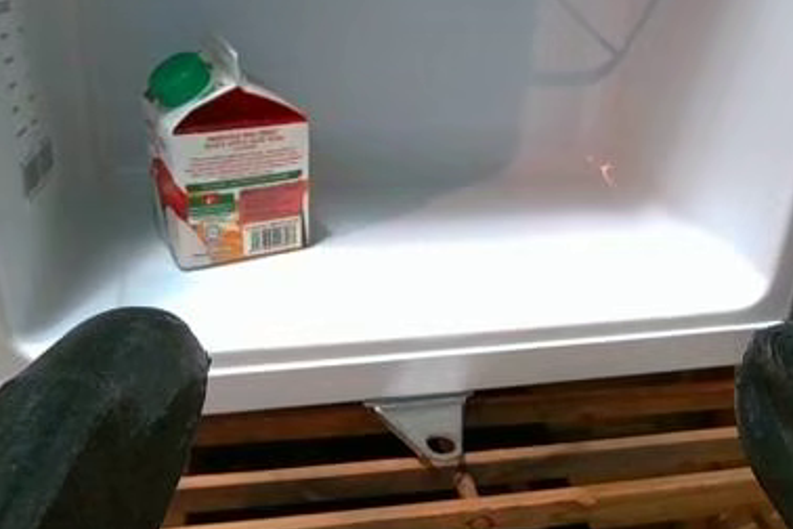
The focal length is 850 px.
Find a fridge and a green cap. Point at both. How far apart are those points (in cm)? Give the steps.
Fridge: at (643, 57), depth ≈ 50.1 cm
Green cap: at (181, 78), depth ≈ 40.2 cm
Offset in the image plane ≈ 25.0 cm
Depth offset = 50.1 - 40.2 = 9.9 cm
Straight-line distance = sqrt(offset in the image plane^2 + depth offset^2) = sqrt(25.0^2 + 9.9^2) = 26.9 cm
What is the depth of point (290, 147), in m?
0.412
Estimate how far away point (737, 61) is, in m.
0.418
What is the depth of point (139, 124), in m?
0.469
